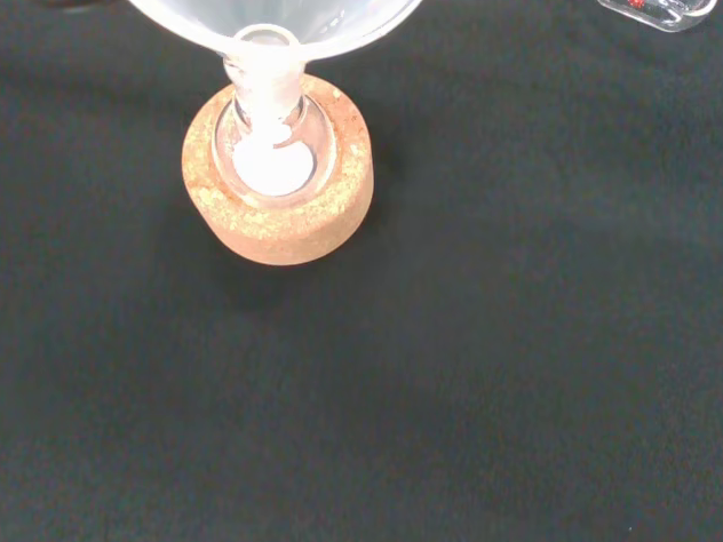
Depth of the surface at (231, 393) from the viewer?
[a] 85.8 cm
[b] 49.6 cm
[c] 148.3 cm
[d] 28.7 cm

[d]

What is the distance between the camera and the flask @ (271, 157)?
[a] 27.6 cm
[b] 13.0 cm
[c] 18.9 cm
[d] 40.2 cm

[a]

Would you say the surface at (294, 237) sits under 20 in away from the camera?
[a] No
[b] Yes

[b]

